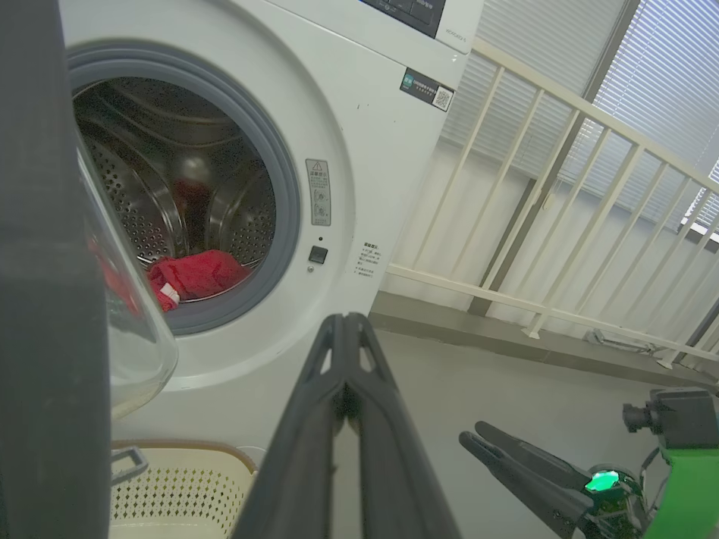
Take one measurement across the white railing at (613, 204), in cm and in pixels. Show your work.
Real size ≈ 80.7 cm
Edge pixels: (562, 319), (644, 135)
Size in the image = √((644 - 562)² + (319 - 135)²) = 201 px
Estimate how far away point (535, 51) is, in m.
1.236
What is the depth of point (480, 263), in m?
1.565
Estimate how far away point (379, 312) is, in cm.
137.2
